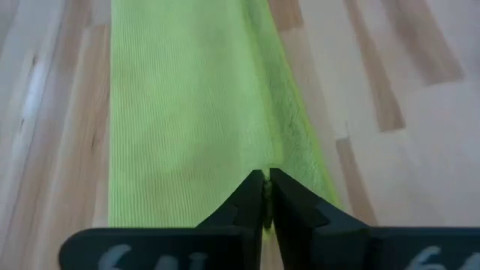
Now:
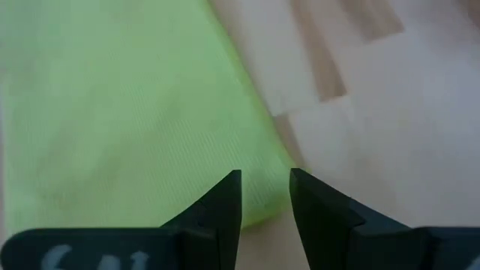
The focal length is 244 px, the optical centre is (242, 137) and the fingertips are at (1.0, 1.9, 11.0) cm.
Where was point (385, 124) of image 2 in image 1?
[439, 159]
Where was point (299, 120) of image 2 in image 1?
[358, 145]
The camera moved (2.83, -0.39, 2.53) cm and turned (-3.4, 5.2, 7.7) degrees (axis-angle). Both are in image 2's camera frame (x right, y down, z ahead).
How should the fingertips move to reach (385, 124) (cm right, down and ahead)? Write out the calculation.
Match in image 1: (439, 159)
Lens distortion: small, but the point shifts too little to triangulate reliably
Depth by eye ~ 12.5 cm
Right of the camera = (x - centre x) * depth / focal length = (385 - 242) * 12.5 / 244 = 7.3 cm
Down from the camera = (y - centre y) * depth / focal length = (124 - 137) * 12.5 / 244 = -0.7 cm
From the fingertips = (right, down, depth) - fingertips = (7.3, -0.7, 12.5) - (1.0, 1.9, 11.0) = (6.3, -2.6, 1.5) cm
If I closed now, would that point be between the fingertips? no
